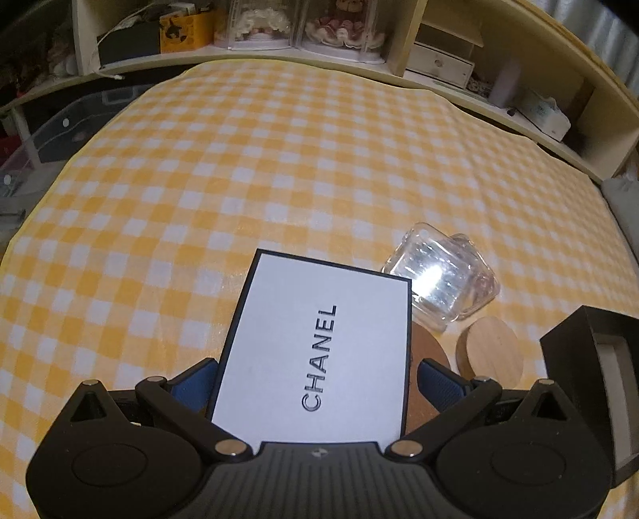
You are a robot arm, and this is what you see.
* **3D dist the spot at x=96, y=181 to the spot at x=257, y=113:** 20.7 centimeters
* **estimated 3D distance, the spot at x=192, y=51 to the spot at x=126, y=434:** 67.5 centimeters
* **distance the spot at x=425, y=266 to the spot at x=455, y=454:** 20.2 centimeters
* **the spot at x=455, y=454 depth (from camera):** 5.4 centimeters
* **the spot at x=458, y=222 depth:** 29.5 centimeters
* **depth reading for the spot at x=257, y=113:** 31.9 centimeters
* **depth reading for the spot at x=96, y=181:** 22.2 centimeters
